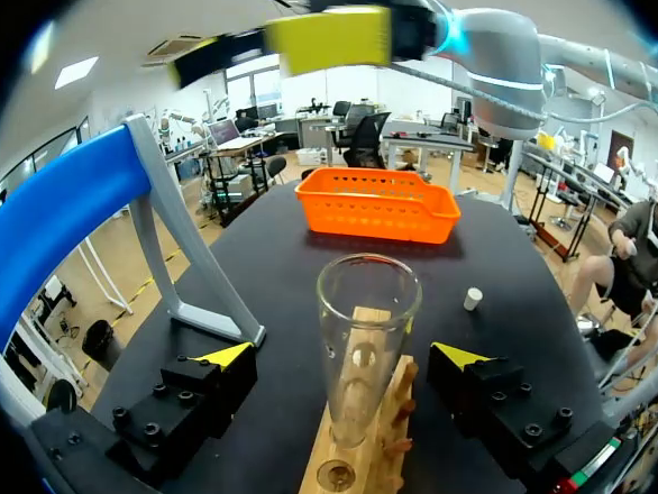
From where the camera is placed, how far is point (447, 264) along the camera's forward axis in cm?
35.8

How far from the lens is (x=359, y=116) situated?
2.350 meters

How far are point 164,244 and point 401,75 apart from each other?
196.61 inches

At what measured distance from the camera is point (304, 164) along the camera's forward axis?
3.634 m

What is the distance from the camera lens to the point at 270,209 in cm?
56.4

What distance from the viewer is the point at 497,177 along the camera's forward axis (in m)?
3.217

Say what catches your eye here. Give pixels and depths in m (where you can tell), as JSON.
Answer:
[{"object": "clear test tube", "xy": [365, 328]}, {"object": "wooden rack", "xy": [363, 473]}, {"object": "small white stopper", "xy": [474, 299], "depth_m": 0.262}, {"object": "orange tray", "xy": [380, 203], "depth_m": 0.378}, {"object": "blue-topped stand", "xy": [48, 219]}]

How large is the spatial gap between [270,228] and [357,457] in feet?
1.458

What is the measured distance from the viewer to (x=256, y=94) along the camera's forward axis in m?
4.671

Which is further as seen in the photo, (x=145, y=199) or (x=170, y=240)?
(x=170, y=240)

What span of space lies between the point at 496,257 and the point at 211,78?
6671 millimetres

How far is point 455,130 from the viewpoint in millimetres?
3856

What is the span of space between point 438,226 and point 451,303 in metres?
0.144

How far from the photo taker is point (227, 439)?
0.531ft

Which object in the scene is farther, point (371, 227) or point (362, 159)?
point (362, 159)

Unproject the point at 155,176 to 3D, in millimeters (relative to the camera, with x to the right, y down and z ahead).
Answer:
(-145, -60, 154)

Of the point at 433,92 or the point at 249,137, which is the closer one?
the point at 249,137

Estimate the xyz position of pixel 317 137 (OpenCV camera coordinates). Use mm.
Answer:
(-207, -1799, 3628)
